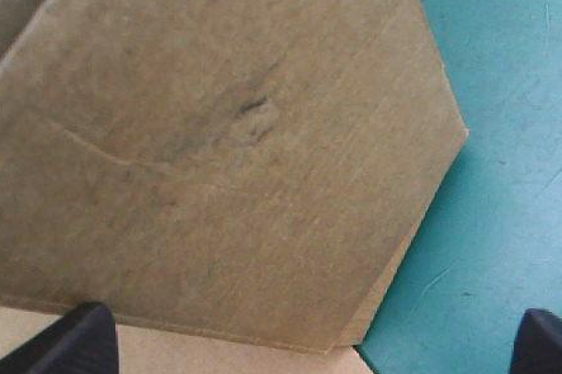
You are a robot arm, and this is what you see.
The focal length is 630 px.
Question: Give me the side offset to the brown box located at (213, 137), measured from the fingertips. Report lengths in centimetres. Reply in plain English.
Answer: Seen from the wrist camera, the brown box located at (213, 137) is offset from the fingertips by 2.0 cm to the left.

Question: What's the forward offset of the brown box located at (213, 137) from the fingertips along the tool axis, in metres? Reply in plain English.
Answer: Looking down the gripper's axis, the fingertips are behind the brown box located at (213, 137) by 0.016 m.

